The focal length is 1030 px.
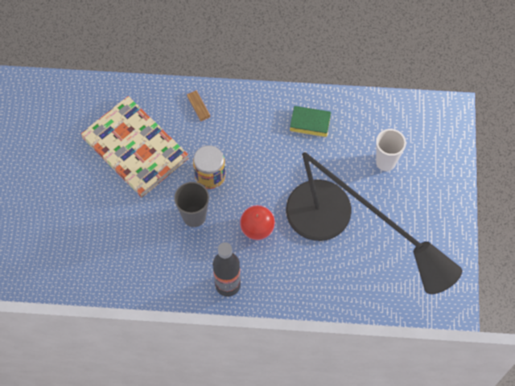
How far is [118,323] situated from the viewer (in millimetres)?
1958

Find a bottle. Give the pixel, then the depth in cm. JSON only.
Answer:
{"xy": [226, 271], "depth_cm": 224.2}

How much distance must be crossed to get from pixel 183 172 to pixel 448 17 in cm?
161.6

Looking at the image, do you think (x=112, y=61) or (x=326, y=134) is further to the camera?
(x=112, y=61)

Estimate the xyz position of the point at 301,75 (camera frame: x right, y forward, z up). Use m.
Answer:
(0.154, 3.641, 0.415)

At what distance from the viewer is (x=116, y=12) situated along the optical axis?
3.748m

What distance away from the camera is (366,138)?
2.547 m

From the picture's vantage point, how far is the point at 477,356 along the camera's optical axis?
2.000 meters

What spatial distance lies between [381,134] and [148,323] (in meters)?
0.799

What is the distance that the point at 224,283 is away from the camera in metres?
2.296

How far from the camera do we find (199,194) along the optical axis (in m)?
2.414

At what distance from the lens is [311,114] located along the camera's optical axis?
2.546 m

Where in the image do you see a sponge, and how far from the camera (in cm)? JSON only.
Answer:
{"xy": [310, 121], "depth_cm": 253.9}

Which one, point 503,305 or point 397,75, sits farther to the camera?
point 397,75

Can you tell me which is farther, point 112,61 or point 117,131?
point 112,61

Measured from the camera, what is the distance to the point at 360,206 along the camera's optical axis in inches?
97.40

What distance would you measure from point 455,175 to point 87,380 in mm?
1003

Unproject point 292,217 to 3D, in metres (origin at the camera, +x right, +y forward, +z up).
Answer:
(0.083, 2.443, -0.058)

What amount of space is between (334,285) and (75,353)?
2.012ft
